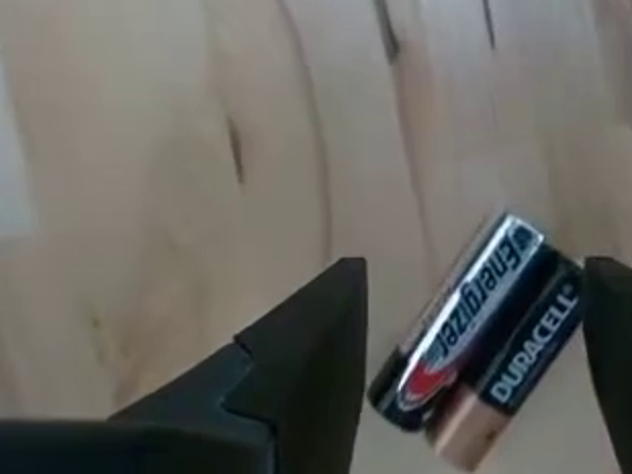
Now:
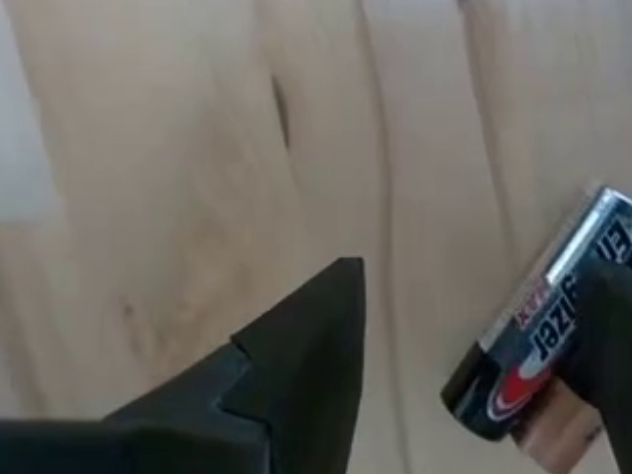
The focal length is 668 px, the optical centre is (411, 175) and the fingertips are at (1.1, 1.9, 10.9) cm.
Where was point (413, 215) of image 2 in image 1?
[348, 238]
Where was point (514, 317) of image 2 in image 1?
[428, 324]
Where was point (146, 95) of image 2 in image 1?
[117, 130]
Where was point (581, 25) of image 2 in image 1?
[495, 84]
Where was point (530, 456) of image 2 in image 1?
[439, 451]
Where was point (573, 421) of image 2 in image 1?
[469, 419]
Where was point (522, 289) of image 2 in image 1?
[436, 299]
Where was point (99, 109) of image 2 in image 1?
[75, 142]
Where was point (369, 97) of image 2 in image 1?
[311, 137]
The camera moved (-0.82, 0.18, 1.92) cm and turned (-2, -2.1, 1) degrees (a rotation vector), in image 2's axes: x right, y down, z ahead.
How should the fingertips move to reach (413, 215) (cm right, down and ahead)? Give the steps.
In image 1: (348, 238)
Lens distortion: small
Without the rotation = (348, 238) rotated by (2, 2.1, -1) degrees = (374, 215)
Shift in x = 374 - 413 = -39 px
Pixels from centre = 374 - 411 = -37 px
Depth = (focal length * move right - pixels from centre * move ahead) / shift = (668 * (-0.82) - (-37) * 1.92) / (-39) = (-547.76 - (-71.04)) / (-39) = -476.72 / (-39) = 12.2 cm
Right of the camera = (x - centre x) * depth / focal length = (413 - 411) * 12.2 / 668 = 0.0 cm
Down from the camera = (y - centre y) * depth / focal length = (215 - 175) * 12.2 / 668 = 0.7 cm
From the fingertips = (right, down, depth) - fingertips = (0.0, 0.7, 12.2) - (1.1, 1.9, 10.9) = (-1.1, -1.2, 1.3) cm
Is that point where the fingertips would close? no
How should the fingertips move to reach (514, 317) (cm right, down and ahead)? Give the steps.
In image 1: (428, 324)
Lens distortion: small
Without the rotation = (428, 324) rotated by (2, 2.1, -1) degrees = (455, 299)
Shift in x = 455 - 514 = -59 px
Pixels from centre = 455 - 411 = 44 px
Depth = (focal length * move right - pixels from centre * move ahead) / shift = (668 * (-0.82) - 44 * 1.92) / (-59) = (-547.76 - 84.48) / (-59) = -632.24 / (-59) = 10.7 cm
Right of the camera = (x - centre x) * depth / focal length = (514 - 411) * 10.7 / 668 = 1.6 cm
Down from the camera = (y - centre y) * depth / focal length = (317 - 175) * 10.7 / 668 = 2.3 cm
From the fingertips = (right, down, depth) - fingertips = (1.6, 2.3, 10.7) - (1.1, 1.9, 10.9) = (0.5, 0.4, -0.2) cm
Is that point where the fingertips would close? yes
